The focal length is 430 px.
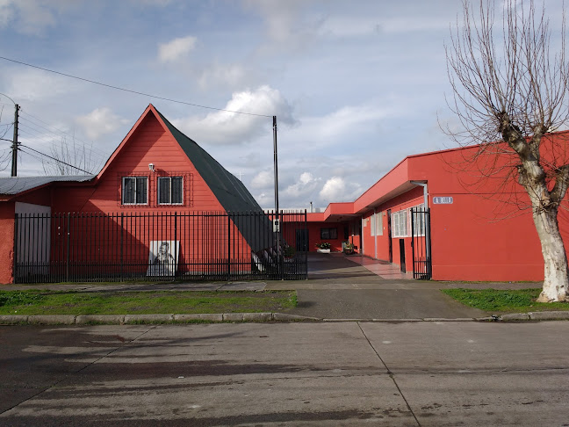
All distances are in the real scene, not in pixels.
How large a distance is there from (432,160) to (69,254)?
1396cm

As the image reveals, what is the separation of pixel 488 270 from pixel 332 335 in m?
8.22

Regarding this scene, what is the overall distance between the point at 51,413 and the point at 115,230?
13.5m

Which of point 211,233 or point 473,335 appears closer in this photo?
point 473,335

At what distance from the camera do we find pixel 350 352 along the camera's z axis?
6762mm

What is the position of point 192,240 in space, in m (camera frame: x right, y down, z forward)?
(-3.53, 1.03, 16.75)

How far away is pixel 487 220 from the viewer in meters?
14.1

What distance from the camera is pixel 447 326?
28.9 feet

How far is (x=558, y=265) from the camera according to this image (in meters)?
10.3

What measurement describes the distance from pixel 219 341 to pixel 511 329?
5.54 m

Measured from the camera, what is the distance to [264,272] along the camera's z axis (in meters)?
15.1

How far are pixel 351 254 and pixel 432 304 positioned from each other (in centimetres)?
2273

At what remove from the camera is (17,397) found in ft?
16.1

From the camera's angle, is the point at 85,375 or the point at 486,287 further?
the point at 486,287

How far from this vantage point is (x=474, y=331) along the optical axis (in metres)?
8.23

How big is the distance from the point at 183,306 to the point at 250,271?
5.89 meters

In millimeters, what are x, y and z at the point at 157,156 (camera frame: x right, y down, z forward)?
(-5162, -2304, 17688)

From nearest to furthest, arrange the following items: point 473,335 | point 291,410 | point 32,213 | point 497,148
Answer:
1. point 291,410
2. point 473,335
3. point 497,148
4. point 32,213

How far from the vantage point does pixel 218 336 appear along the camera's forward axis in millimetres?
8039

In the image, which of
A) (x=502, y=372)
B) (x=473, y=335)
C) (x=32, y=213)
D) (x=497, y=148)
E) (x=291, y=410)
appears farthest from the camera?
(x=32, y=213)

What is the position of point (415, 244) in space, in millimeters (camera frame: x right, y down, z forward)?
(4864, 1155, 16109)

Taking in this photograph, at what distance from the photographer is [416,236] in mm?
15875

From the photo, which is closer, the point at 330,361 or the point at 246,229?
the point at 330,361
